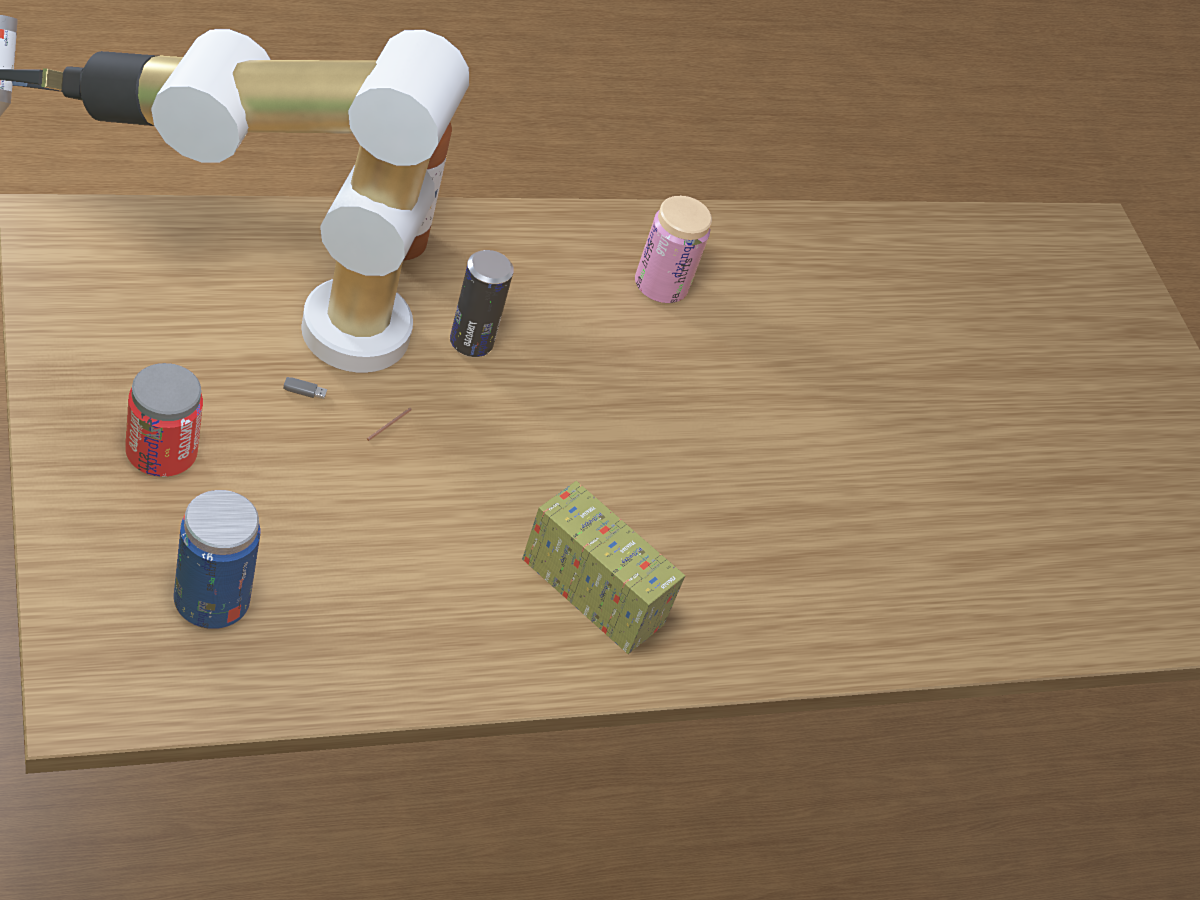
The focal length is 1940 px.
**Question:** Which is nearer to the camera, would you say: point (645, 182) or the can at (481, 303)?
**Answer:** can at (481, 303)

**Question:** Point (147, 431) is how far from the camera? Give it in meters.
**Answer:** 2.0

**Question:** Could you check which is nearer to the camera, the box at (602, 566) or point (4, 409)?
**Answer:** box at (602, 566)

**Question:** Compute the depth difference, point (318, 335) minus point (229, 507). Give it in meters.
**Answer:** 0.3

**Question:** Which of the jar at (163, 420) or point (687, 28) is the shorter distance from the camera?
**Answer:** jar at (163, 420)

